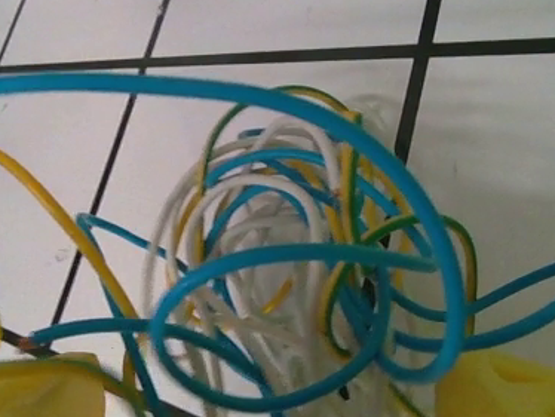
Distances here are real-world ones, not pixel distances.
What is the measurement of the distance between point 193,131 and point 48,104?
81 mm

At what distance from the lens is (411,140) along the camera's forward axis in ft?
0.450

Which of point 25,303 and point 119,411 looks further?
point 25,303

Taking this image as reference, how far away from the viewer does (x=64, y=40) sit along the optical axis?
0.231 m

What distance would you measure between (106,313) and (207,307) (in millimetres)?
77

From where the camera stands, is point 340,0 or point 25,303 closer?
point 340,0

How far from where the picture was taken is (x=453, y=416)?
0.298 ft

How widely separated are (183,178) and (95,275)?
0.044 metres

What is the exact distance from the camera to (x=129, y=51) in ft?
0.673

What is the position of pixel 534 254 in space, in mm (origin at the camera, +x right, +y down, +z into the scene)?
(50, 9, 116)

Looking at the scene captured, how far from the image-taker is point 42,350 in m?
0.181

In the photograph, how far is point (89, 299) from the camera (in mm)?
178

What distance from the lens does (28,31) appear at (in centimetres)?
24.8

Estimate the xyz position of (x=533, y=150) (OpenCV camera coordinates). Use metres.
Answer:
(0.053, -0.012, 0.122)

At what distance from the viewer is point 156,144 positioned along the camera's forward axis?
183mm

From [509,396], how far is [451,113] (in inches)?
2.94

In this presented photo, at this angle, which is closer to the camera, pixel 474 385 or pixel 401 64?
pixel 474 385
